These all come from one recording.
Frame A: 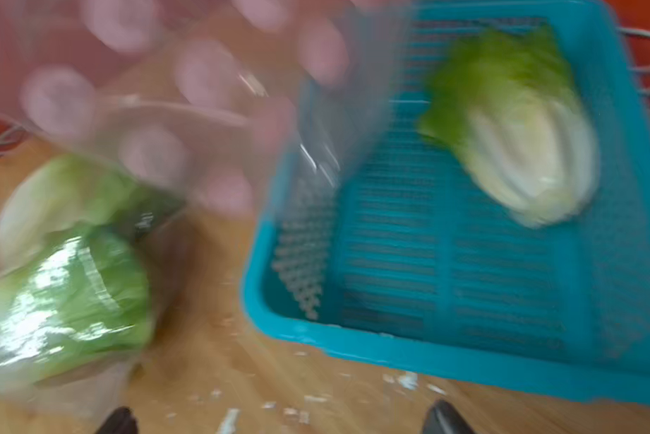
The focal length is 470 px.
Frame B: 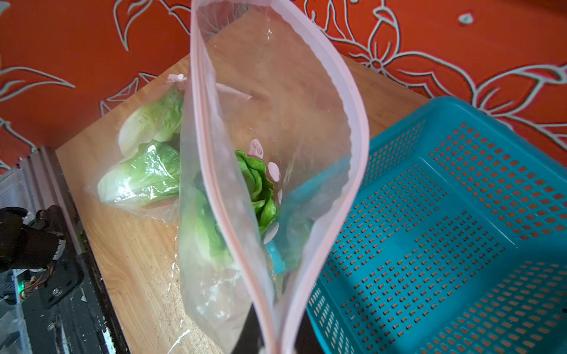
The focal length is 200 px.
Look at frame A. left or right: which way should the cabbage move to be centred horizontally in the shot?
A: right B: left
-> B: left
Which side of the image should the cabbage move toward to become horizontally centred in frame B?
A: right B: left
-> A: right
